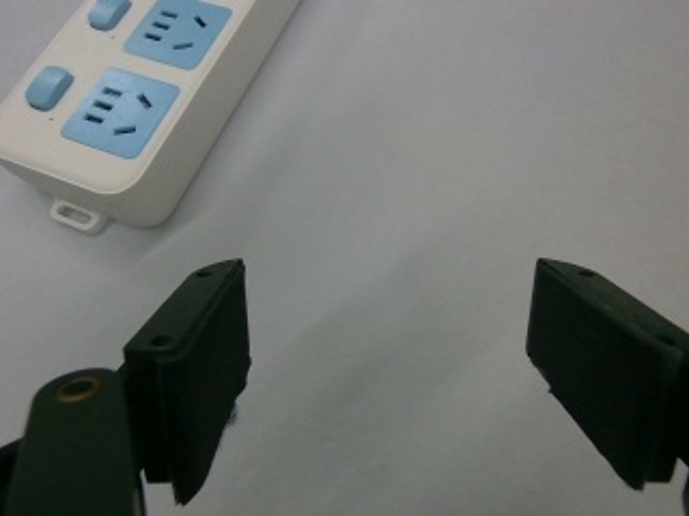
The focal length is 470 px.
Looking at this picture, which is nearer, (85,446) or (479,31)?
(85,446)

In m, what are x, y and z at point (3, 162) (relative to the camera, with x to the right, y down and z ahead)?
(-0.126, -0.035, 0.173)

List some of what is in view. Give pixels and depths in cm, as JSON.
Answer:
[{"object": "small blue rocker switch", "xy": [50, 89], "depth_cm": 17.5}, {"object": "strip", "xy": [125, 97], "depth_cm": 17.4}]

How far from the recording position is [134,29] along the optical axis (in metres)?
0.187

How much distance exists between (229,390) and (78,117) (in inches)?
5.43

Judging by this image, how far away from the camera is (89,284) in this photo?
18.0cm

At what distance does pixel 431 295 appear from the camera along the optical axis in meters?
0.169

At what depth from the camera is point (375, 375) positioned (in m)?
0.159

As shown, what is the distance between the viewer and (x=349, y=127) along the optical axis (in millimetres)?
199

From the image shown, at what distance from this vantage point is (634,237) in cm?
17.3

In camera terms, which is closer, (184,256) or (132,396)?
(132,396)

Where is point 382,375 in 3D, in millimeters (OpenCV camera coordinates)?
(13, 40, 159)

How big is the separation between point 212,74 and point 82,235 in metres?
0.082

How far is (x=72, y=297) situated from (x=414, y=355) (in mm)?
130

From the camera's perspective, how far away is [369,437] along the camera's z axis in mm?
152

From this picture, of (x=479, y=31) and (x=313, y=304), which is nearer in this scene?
(x=313, y=304)

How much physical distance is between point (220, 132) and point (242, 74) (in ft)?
0.085

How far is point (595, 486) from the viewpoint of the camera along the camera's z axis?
0.467ft
